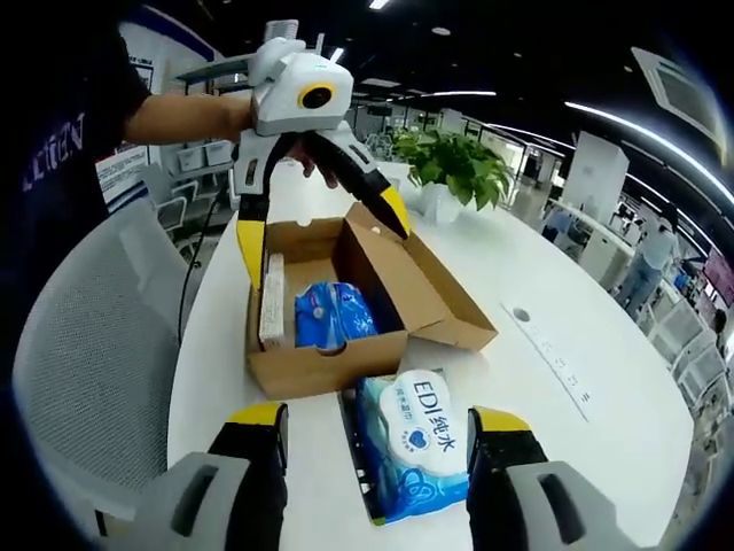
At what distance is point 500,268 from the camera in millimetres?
564

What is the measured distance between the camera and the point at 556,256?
2.401 feet

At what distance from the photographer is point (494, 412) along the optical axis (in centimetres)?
9.1

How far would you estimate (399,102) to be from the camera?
523.5 cm

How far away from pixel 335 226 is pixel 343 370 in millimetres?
292

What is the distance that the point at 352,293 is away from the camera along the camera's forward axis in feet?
1.079

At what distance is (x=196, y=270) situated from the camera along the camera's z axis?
161.2 centimetres

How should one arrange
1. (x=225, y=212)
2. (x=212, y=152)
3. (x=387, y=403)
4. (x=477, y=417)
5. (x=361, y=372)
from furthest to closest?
(x=225, y=212) > (x=212, y=152) > (x=361, y=372) > (x=387, y=403) > (x=477, y=417)

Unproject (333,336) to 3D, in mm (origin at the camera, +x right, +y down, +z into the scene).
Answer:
(-49, 46, 260)

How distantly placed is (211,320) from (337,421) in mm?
250

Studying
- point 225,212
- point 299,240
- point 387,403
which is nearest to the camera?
point 387,403

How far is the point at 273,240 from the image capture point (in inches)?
16.11

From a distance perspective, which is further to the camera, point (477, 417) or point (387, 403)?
point (387, 403)

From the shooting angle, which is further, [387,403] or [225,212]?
[225,212]

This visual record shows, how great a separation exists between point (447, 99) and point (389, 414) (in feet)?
23.873

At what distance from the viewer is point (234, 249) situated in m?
0.475

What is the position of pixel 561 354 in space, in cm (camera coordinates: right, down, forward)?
(34.1, 11.0, 34.8)

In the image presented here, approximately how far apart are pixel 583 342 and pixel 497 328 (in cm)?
24.1

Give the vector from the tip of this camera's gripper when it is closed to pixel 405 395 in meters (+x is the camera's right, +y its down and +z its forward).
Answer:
(0.013, 0.035, 0.077)

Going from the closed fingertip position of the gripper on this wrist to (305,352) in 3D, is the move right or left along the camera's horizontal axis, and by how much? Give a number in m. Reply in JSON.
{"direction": "left", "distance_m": 0.075}

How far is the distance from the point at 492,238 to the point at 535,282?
0.803ft

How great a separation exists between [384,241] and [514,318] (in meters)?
0.294

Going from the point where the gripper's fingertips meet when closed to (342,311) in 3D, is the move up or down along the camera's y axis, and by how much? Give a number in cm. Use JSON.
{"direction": "up", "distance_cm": 3.5}

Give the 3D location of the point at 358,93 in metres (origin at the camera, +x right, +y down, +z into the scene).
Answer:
(-0.544, -5.487, 4.887)

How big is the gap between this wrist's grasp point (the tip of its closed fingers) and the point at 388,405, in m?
0.077

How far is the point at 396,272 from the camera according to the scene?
1.160 feet

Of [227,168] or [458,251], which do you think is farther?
[227,168]
